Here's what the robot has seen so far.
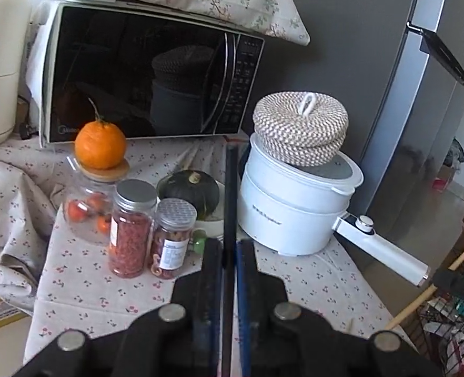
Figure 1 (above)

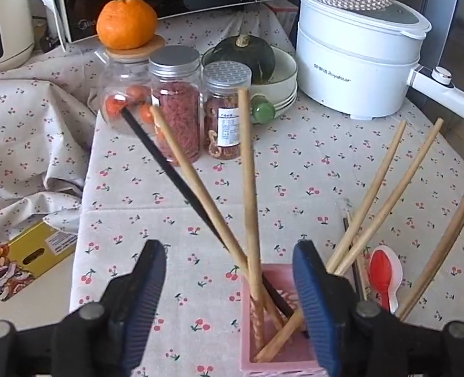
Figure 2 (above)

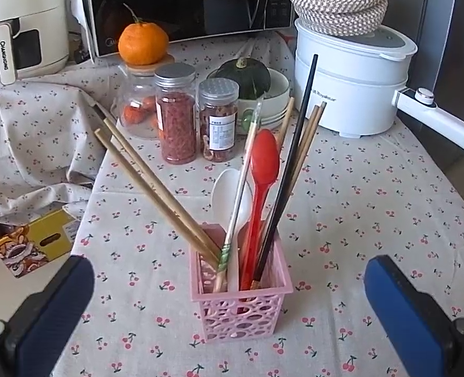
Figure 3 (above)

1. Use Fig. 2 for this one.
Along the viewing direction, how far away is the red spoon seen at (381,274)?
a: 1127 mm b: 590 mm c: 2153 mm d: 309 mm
d
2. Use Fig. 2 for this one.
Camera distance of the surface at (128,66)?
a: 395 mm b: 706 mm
a
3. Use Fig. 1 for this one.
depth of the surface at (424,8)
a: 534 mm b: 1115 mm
a
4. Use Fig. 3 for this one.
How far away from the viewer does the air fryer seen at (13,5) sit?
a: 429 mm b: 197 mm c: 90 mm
a
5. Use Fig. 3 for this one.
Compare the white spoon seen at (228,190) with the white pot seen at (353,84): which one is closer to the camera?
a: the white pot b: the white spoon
b
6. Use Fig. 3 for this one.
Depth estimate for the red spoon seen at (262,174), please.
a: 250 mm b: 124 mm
a
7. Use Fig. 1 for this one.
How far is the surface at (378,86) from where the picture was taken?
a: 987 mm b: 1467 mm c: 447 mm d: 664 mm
d
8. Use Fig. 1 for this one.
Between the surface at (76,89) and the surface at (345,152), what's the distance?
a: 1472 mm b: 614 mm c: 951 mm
b
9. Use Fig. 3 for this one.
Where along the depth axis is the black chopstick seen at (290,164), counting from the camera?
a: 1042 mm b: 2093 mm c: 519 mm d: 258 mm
d
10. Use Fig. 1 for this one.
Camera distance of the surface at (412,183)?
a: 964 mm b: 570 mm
a
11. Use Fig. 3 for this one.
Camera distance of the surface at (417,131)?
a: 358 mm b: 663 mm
b
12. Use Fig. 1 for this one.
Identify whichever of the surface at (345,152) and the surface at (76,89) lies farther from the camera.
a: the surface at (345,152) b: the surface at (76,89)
a
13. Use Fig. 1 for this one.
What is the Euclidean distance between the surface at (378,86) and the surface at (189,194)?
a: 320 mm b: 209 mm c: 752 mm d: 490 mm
d
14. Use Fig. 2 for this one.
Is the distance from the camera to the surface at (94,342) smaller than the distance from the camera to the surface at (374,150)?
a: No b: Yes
b
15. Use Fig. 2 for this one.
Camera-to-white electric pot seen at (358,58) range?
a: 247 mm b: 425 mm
b
